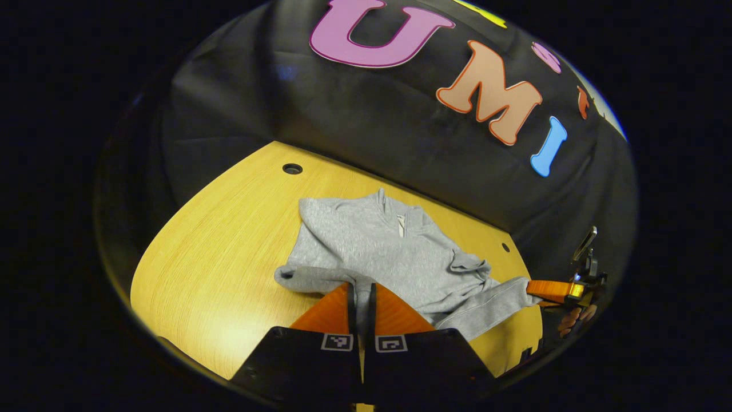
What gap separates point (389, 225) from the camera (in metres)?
0.38

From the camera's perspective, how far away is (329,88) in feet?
1.10

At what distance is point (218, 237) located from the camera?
0.725 feet

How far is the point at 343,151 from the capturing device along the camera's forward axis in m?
0.48

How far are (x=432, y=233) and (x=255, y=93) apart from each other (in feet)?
1.94

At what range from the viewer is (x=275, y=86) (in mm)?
314

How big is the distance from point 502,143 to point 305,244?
0.60 meters

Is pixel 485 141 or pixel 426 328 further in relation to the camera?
pixel 485 141

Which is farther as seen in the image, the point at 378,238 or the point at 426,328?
the point at 378,238

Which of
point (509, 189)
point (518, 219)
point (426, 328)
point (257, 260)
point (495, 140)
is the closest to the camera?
point (426, 328)

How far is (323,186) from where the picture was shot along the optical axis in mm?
425

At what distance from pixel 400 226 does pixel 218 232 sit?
0.36m

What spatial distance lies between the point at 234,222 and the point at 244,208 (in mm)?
42

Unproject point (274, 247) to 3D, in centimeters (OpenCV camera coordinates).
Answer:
(-14.3, 6.9, 25.6)

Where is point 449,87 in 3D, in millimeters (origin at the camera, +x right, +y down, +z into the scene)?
(200, -328, 311)

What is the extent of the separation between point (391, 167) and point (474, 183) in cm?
28.3

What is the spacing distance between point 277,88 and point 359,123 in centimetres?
24.4

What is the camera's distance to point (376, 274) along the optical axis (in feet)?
0.86

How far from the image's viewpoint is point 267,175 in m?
0.38

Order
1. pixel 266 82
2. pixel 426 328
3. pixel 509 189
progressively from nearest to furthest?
pixel 426 328 < pixel 266 82 < pixel 509 189

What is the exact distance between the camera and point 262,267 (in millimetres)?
223

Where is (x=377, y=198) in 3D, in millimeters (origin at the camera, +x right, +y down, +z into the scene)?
(28, -26, 437)

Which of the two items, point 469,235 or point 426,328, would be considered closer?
point 426,328
